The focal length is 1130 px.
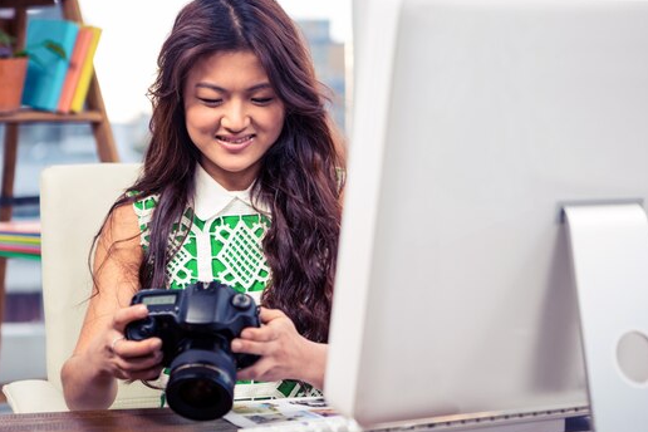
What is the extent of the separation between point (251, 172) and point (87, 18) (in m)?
1.69

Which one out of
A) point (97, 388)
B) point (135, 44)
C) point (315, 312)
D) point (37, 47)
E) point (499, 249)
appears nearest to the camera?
point (499, 249)

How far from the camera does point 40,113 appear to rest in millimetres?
2763

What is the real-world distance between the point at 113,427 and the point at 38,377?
7.62 ft

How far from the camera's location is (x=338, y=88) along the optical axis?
3475 mm

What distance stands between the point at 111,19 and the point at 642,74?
8.29 feet

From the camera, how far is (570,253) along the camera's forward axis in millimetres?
945

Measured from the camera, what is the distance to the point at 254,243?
1.75m

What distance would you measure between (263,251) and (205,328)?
0.65 m

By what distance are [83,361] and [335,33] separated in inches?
84.7

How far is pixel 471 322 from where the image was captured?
936 millimetres

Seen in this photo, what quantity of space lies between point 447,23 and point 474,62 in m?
0.04

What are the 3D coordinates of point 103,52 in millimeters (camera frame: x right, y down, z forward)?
(-641, -476, 3271)

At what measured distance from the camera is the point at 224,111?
63.9 inches

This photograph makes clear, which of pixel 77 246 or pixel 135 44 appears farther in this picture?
pixel 135 44

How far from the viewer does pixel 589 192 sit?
0.96 m

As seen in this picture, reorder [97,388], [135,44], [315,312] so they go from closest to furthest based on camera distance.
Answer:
[97,388] < [315,312] < [135,44]

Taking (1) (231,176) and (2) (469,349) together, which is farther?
(1) (231,176)

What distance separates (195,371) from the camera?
1044 mm

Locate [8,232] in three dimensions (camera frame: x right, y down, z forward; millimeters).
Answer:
(-748, 40, 2656)

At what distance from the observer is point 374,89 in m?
0.86

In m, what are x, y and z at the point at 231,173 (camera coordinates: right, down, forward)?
(-0.14, -0.07, 1.76)

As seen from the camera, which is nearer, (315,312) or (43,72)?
(315,312)
